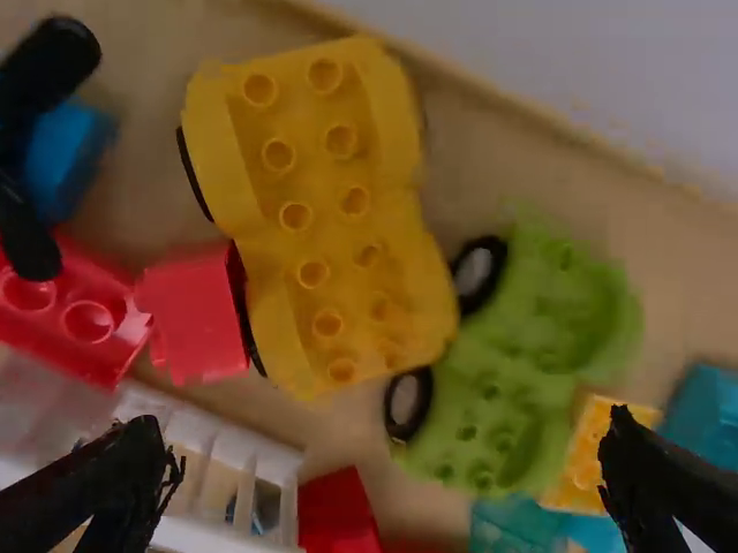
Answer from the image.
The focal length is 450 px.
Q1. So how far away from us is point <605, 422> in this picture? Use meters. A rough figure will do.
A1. Approximately 0.17 meters.

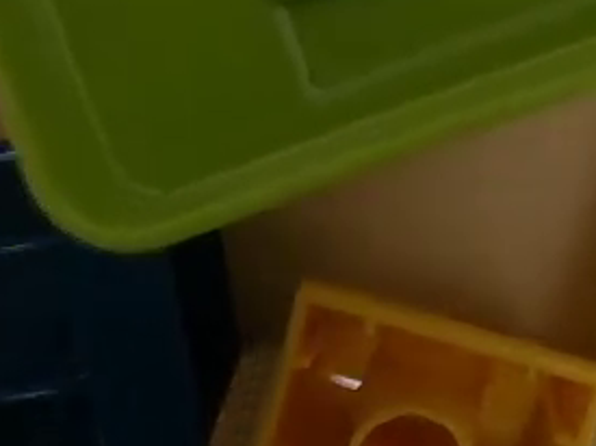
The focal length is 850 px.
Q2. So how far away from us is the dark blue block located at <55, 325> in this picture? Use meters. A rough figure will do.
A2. Approximately 0.08 meters.

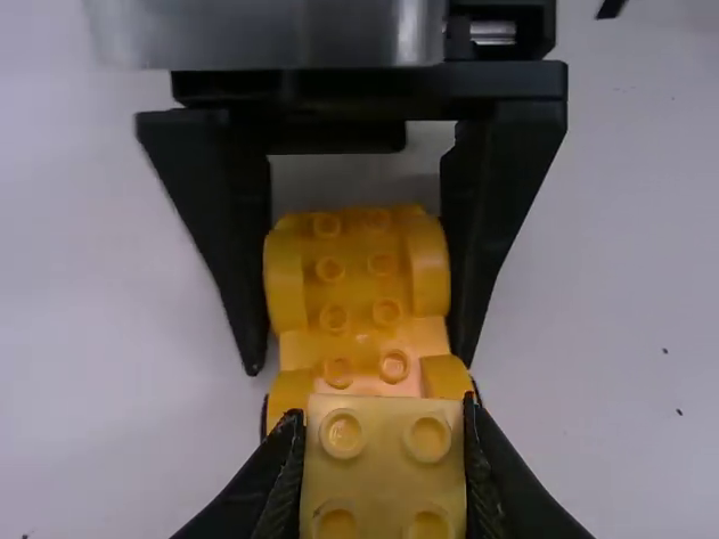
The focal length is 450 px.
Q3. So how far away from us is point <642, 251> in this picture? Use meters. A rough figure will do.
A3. Approximately 0.17 meters.

